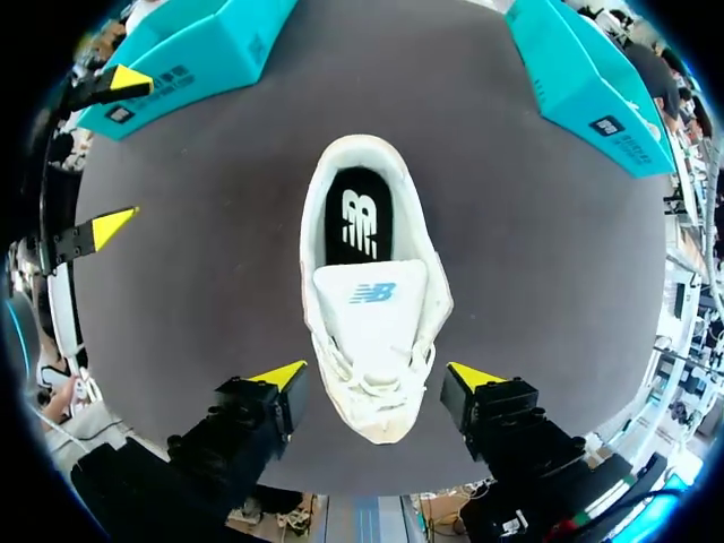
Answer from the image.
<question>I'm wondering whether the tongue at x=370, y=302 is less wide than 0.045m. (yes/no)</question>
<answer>No.</answer>
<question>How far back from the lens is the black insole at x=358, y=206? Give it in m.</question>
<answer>0.20m.</answer>
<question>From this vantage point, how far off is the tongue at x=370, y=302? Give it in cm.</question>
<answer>15cm.</answer>
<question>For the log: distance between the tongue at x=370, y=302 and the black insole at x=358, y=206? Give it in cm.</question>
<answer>9cm.</answer>
